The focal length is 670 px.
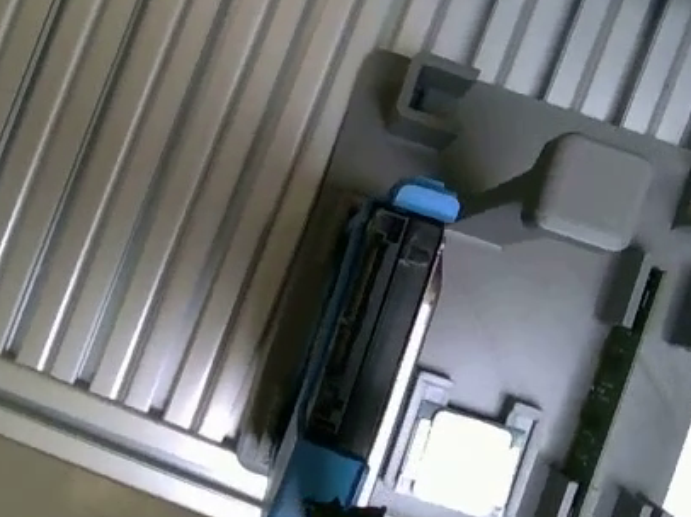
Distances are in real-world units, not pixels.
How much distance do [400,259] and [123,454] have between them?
0.22 metres

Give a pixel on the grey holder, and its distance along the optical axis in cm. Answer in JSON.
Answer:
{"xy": [518, 323], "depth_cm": 33.0}

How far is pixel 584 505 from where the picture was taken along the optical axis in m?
0.30

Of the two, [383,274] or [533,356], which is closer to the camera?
[383,274]

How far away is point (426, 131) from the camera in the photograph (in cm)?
30.7

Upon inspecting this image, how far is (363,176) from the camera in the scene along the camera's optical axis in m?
0.33

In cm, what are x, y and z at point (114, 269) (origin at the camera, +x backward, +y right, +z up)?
(-32.9, -11.6, -0.6)

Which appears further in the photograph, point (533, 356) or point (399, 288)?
point (533, 356)

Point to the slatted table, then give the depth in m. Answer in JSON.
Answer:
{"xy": [55, 118], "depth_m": 0.328}

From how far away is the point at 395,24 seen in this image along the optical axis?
13.31 inches

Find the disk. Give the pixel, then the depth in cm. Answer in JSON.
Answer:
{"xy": [371, 312], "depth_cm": 18.0}

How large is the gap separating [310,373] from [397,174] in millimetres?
154

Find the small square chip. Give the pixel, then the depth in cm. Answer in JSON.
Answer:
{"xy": [467, 461], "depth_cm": 31.3}

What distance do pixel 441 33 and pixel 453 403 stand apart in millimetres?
183

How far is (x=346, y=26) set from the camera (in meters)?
0.34

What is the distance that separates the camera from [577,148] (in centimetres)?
19.3

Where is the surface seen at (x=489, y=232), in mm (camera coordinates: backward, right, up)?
(-297, 62, 11)

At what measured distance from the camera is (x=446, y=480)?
312 millimetres

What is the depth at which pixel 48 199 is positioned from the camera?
0.33 metres

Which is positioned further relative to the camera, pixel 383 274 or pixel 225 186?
pixel 225 186

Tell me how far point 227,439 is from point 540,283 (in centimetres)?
17.3
